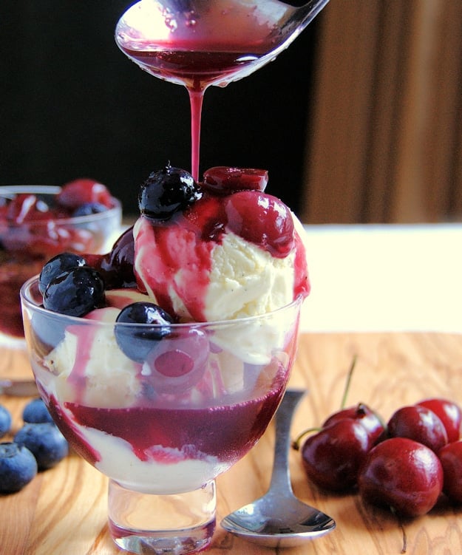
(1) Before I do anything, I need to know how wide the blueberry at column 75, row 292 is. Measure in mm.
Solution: 18 millimeters.
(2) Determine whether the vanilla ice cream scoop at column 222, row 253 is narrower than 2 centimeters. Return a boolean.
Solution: False
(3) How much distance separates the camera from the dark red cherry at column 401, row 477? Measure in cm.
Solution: 37.6 centimeters.
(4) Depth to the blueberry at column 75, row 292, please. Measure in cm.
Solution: 34.4 centimeters.
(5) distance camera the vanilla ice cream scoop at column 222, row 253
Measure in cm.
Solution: 34.7 centimeters.
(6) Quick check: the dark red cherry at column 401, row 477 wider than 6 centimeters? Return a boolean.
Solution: False
